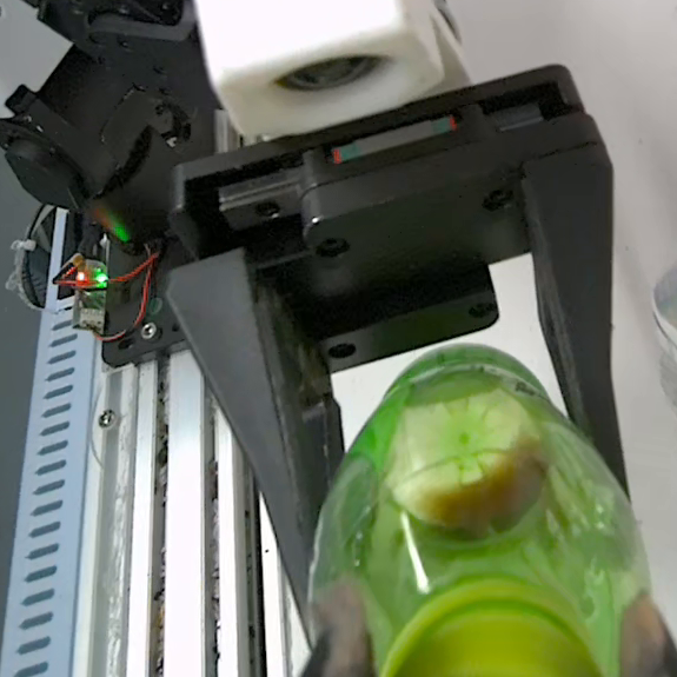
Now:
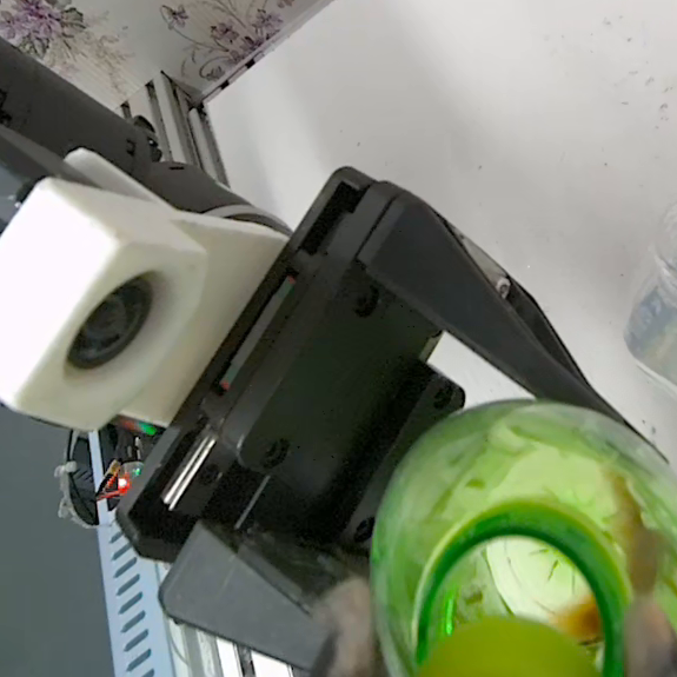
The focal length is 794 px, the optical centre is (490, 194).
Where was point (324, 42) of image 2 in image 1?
out of view
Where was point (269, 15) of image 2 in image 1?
out of view
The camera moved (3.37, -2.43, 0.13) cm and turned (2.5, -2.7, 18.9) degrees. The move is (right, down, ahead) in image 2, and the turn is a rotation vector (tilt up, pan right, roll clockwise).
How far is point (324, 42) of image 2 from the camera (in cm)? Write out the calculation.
In image 1: out of view, so can't triangulate
Depth by eye ≈ 65.3 cm
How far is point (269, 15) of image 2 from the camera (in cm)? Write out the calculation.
In image 1: out of view, so can't triangulate
Depth by eye ≈ 75.1 cm
